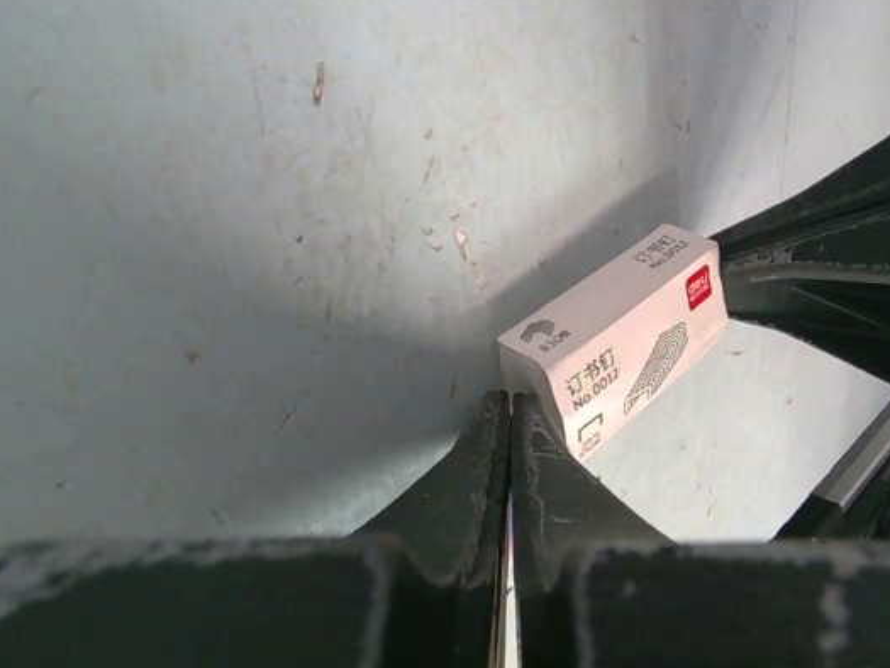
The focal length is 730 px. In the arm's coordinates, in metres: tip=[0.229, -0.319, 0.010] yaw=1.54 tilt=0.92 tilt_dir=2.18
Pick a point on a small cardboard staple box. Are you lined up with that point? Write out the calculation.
Small cardboard staple box: at (600, 350)
Where the gripper would land, going straight down: (494, 399)
Offset right in the picture ≈ 0.013 m
Offset up in the picture ≈ 0.012 m
Picture right, in the arm's axes = (cos(yaw), sin(yaw)) = (cos(1.54), sin(1.54)) = (0.031, 1.000)
Picture up, in the arm's axes = (-sin(yaw), cos(yaw)) = (-1.000, 0.031)
Move = offset right × picture right + offset up × picture up = 0.013 × (0.031, 1.000) + 0.012 × (-1.000, 0.031) = (-0.012, 0.013) m
New position = tip + move = (0.229, -0.319) + (-0.012, 0.013) = (0.217, -0.306) m
Distance to move = √((-0.012)² + 0.013²) = 0.018 m
Lined up (within 0.02 m)? 0.018 < 0.02, so yes
